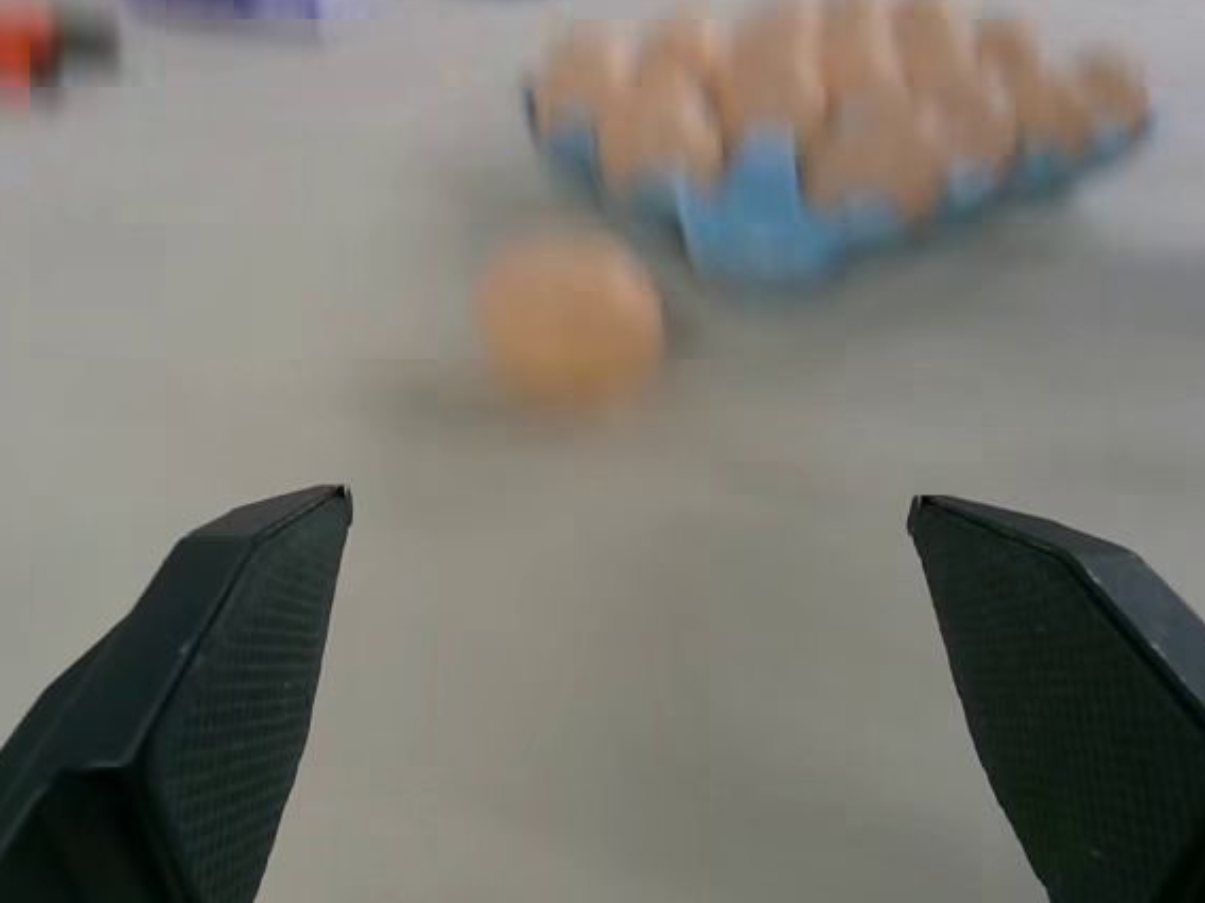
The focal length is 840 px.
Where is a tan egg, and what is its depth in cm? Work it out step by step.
Pixel: (662, 130)
Endpoints: (597, 138), (720, 130)
Apparent size = √((720 - 597)² + (138 - 130)²) = 123 px
True size ≈ 4.0 cm
Depth = focal length × true size / apparent size = 840 × 4.0 / 123 = 27.3 cm
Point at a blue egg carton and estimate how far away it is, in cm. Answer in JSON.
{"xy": [751, 228], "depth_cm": 26.1}
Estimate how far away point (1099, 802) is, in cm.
6.7
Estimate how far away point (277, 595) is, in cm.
7.7
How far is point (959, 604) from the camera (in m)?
0.092
